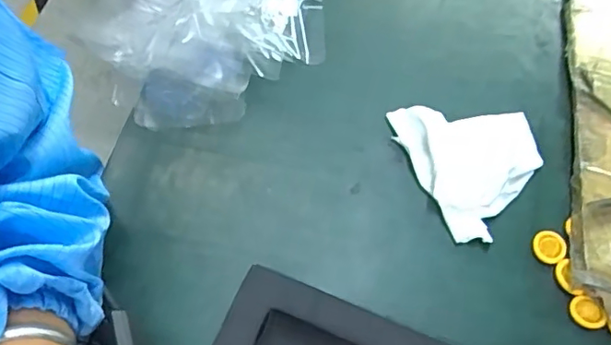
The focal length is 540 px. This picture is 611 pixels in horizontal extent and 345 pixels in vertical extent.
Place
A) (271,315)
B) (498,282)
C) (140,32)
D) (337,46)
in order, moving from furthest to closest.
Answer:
(337,46)
(140,32)
(498,282)
(271,315)

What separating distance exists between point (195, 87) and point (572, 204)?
0.269m

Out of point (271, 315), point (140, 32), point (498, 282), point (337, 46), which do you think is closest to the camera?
point (271, 315)

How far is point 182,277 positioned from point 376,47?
0.227 m

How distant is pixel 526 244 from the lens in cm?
34.8

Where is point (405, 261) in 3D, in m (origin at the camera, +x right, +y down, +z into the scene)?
(0.061, 0.055, 0.332)

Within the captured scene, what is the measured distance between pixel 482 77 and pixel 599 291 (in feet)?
0.572

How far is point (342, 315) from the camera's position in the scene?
29.2cm

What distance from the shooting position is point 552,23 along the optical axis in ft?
1.454

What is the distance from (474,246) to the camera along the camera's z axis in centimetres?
34.3

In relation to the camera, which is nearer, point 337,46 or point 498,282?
point 498,282

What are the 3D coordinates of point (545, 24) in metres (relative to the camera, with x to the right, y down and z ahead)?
(0.193, -0.120, 0.444)

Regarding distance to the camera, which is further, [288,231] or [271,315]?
[288,231]

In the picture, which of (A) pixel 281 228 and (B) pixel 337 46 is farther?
(B) pixel 337 46

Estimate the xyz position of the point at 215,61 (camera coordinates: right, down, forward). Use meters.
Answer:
(-0.064, -0.079, 0.382)

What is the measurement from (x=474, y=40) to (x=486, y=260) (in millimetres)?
186

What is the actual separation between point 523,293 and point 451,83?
0.164 metres

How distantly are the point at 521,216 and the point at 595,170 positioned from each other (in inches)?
2.43

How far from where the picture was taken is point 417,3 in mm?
450

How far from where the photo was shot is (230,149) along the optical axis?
364 millimetres

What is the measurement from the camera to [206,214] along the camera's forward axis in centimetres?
34.7

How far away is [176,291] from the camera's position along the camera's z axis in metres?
0.326

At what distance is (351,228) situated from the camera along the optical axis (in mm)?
344
